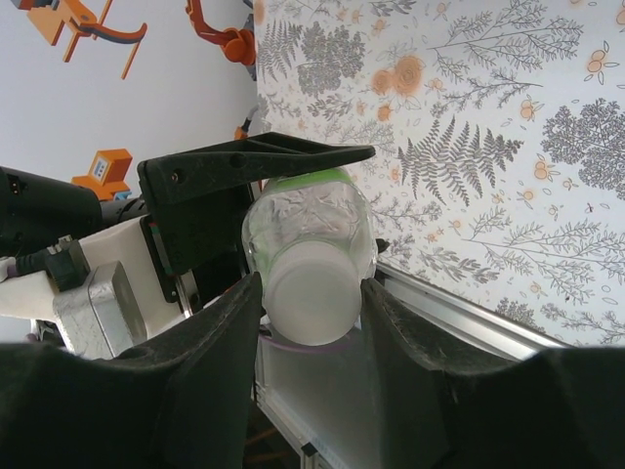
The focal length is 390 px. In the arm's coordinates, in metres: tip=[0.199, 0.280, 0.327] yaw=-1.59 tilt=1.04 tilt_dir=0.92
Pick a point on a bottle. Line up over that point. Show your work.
Bottle: at (296, 254)
Where the gripper would land: (611, 186)
Gap right in the image ≈ 0.009 m (measured in the arm's xy plane; from this camera angle, the point appears left of the landing spot)
Gap up in the image ≈ 0.017 m (measured in the arm's xy plane; from this camera angle, the point appears below the landing spot)
Image right, in the arm's axes = (cos(yaw), sin(yaw)) = (cos(-1.59), sin(-1.59)) = (-0.019, -1.000)
Image up, in the arm's axes = (-sin(yaw), cos(yaw)) = (1.000, -0.019)
Move = gap right · image right + gap up · image up = 0.009 · (-0.019, -1.000) + 0.017 · (1.000, -0.019) = (0.017, -0.009) m
New position = tip + move = (0.199, 0.280) + (0.017, -0.009) = (0.216, 0.271) m
Distance to move = √(0.017² + (-0.009)²) = 0.019 m
Already lined up (within 0.02 m)? 0.019 < 0.02, so yes
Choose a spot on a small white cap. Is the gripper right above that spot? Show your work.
Small white cap: at (313, 300)
Where the gripper would land: (611, 186)
Gap right in the image ≈ 0.018 m (measured in the arm's xy plane; from this camera angle, the point appears left of the landing spot)
Gap up in the image ≈ 0.003 m
Image right, in the arm's axes = (cos(yaw), sin(yaw)) = (cos(-1.59), sin(-1.59)) = (-0.019, -1.000)
Image up, in the arm's axes = (-sin(yaw), cos(yaw)) = (1.000, -0.019)
Move = gap right · image right + gap up · image up = 0.018 · (-0.019, -1.000) + 0.003 · (1.000, -0.019) = (0.003, -0.018) m
New position = tip + move = (0.199, 0.280) + (0.003, -0.018) = (0.202, 0.262) m
Distance to move = √(0.003² + (-0.018)²) = 0.018 m
Lined up (within 0.02 m)? 0.018 < 0.02, so yes
